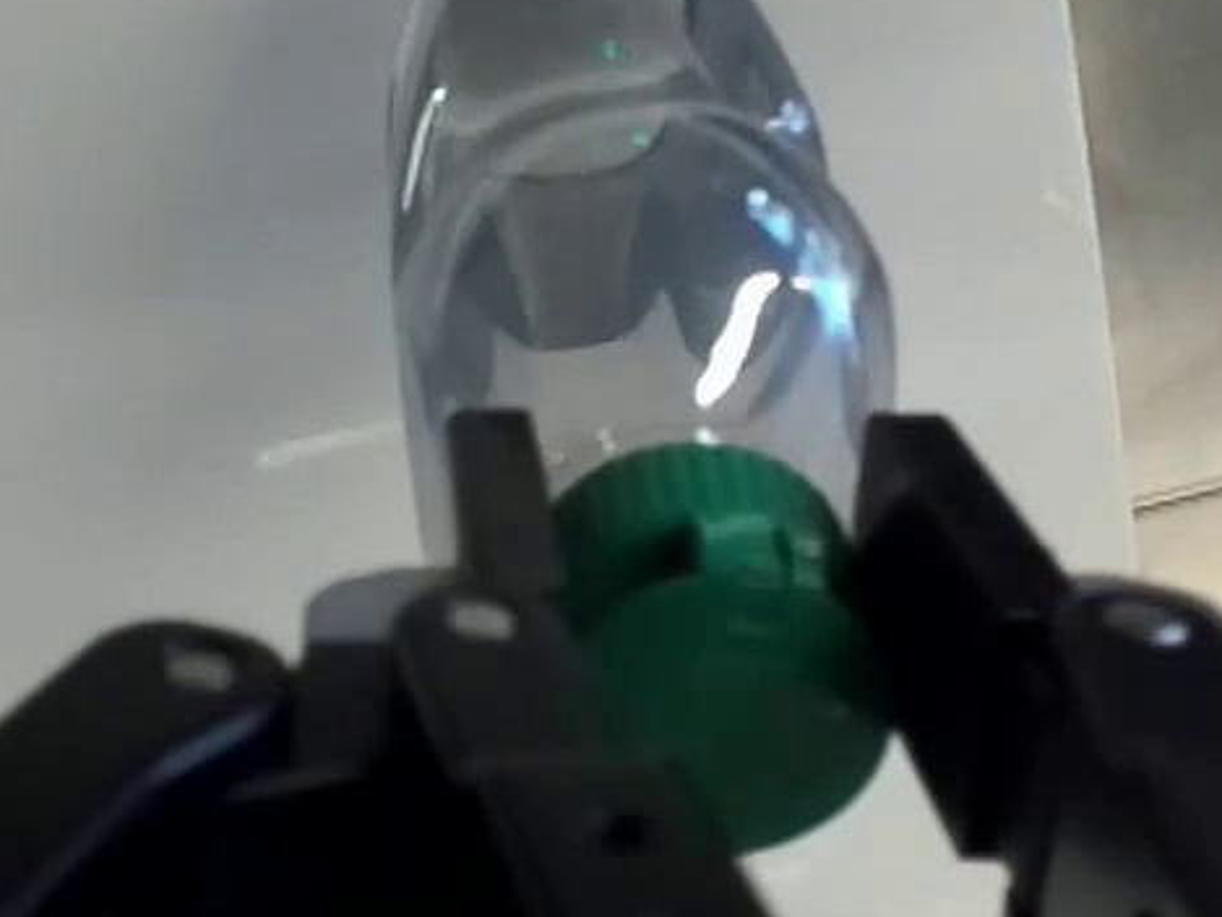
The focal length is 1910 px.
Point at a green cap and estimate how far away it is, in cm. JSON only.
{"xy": [696, 522], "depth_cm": 16.0}
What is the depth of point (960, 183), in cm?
41.6
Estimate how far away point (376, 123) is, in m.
0.403
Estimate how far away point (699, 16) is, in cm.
20.6
